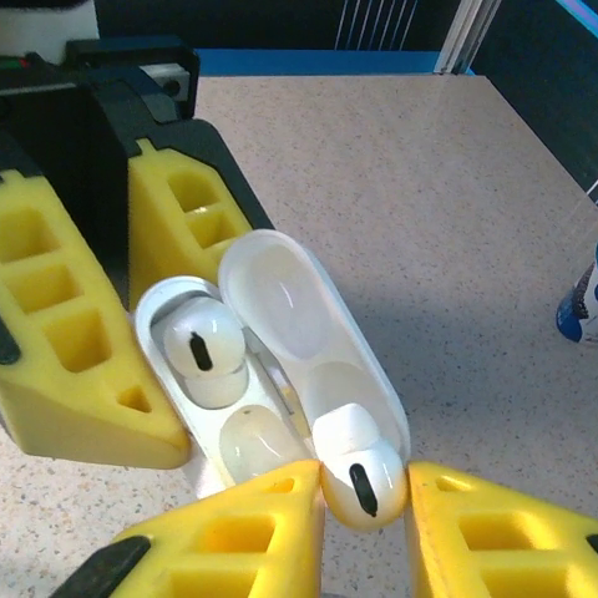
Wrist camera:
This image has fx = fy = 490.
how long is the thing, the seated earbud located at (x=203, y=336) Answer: I make the seated earbud located at (x=203, y=336) about 0.9 inches.
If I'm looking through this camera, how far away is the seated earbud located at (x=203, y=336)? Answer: The depth is 3.6 inches.
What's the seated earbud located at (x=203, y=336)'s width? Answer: The seated earbud located at (x=203, y=336): about 0.5 inches.
